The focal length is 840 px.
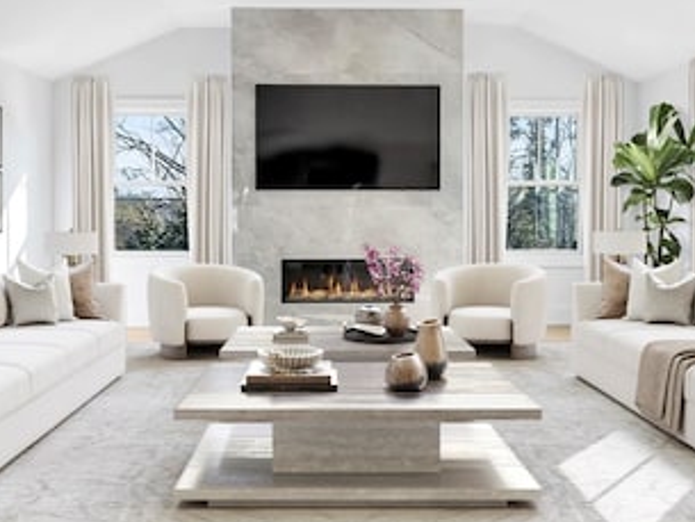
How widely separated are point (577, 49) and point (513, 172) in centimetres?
139

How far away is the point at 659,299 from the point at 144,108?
5.45 meters

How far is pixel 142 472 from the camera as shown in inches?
146

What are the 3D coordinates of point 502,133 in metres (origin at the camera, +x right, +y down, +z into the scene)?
(1.57, -1.30, 8.47)

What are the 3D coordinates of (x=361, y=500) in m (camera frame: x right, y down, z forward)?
(0.05, 0.91, 3.25)

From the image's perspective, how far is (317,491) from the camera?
129 inches

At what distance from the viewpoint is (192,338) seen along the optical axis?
6.54 metres

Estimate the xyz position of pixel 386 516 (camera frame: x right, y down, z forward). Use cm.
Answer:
(14, 95, 318)

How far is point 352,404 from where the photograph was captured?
320cm

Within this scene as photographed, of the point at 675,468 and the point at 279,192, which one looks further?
the point at 279,192

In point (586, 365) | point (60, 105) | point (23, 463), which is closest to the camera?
point (23, 463)

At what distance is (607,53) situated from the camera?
8159 millimetres

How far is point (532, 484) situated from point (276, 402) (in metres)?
1.04

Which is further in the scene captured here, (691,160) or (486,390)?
(691,160)

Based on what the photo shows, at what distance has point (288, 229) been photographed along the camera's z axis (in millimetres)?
7623

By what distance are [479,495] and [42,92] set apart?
6.60 metres

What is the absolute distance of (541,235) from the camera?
8.84m

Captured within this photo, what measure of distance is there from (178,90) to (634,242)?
15.3 feet

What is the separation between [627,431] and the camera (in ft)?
14.4

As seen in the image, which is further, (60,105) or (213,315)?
(60,105)

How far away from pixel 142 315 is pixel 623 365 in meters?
5.30

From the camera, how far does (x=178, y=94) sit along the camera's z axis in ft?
28.0

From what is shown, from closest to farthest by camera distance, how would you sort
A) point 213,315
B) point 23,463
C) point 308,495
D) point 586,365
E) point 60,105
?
point 308,495 < point 23,463 < point 586,365 < point 213,315 < point 60,105
